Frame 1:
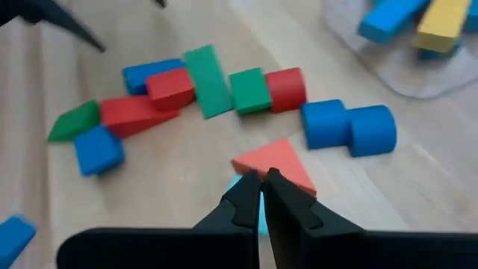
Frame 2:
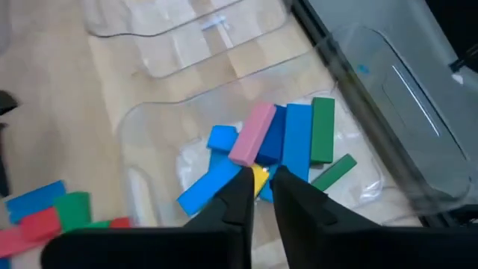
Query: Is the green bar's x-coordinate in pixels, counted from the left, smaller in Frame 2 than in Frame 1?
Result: no
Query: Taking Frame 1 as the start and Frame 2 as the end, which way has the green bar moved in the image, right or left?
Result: right
